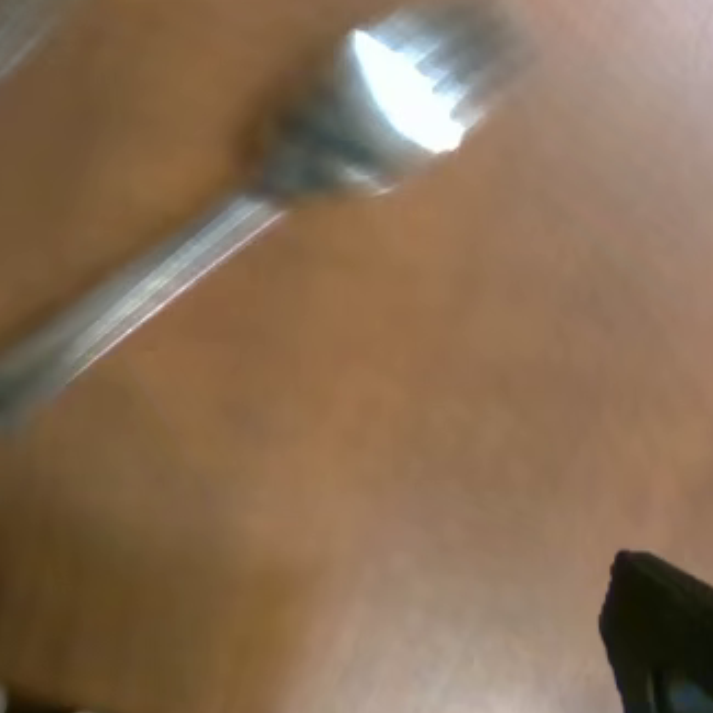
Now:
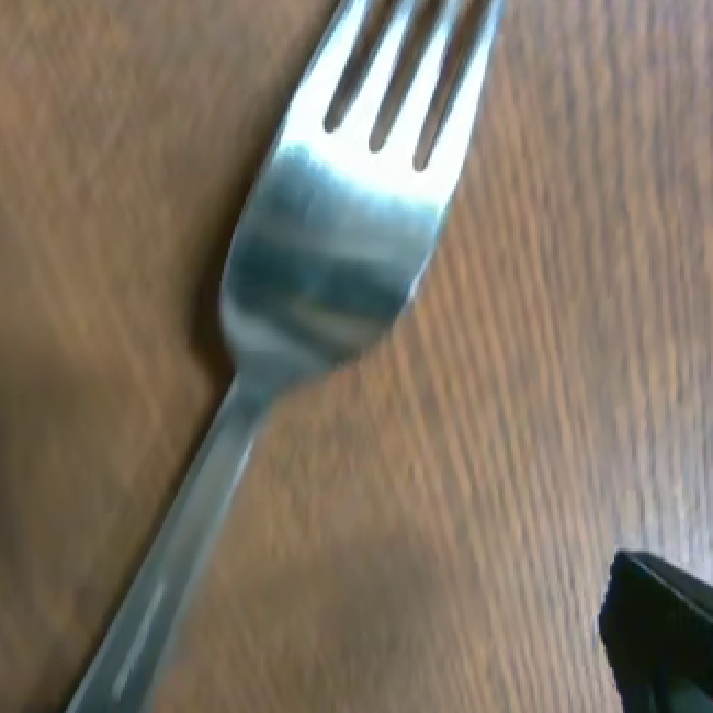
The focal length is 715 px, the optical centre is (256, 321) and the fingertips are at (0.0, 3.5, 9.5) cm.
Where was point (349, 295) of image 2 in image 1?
[368, 155]
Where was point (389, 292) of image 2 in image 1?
[393, 168]
